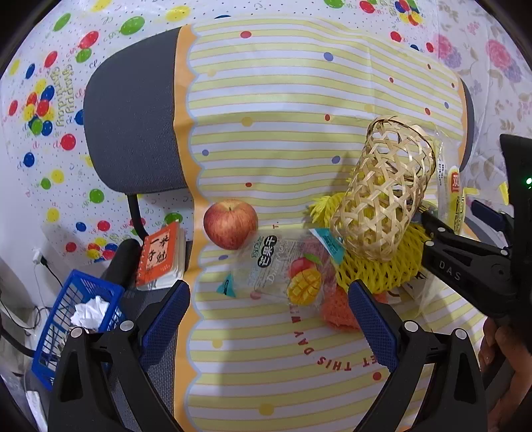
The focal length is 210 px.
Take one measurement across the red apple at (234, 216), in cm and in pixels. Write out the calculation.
Real size ≈ 7.6 cm
Edges: (211, 241), (248, 203)
Size in the image = √((248 - 211)² + (241 - 203)²) = 53 px
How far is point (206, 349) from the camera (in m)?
0.19
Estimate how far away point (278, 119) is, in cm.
24.2
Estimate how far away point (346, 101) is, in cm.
23.6
